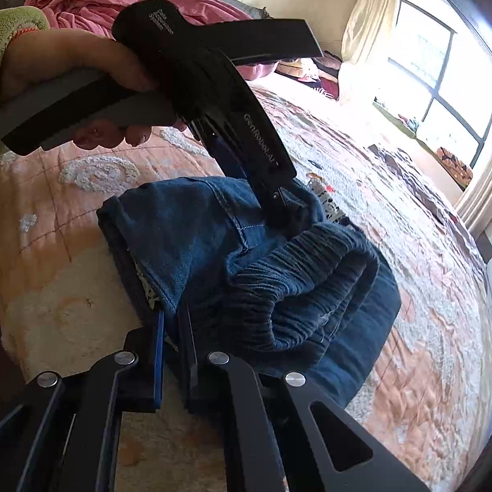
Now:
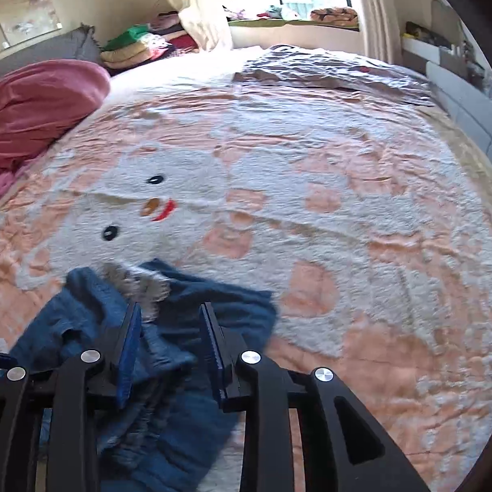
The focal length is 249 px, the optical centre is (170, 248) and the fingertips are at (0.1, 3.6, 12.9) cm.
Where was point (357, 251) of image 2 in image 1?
[425, 306]
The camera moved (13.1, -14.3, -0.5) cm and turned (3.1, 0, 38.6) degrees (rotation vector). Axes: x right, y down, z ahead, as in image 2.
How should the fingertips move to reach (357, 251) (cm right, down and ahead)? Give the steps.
Same point in image 1: (425, 306)
Lens distortion: too large to triangulate
Depth ≈ 19.0 cm
Right of the camera ≈ 18.2 cm
Down from the camera ≈ 0.2 cm
Offset = (right, down, depth) - fingertips = (18.2, 0.2, 19.0) - (0.1, 3.6, 12.9) = (18.1, -3.4, 6.1) cm
Is that point where the fingertips would close? no
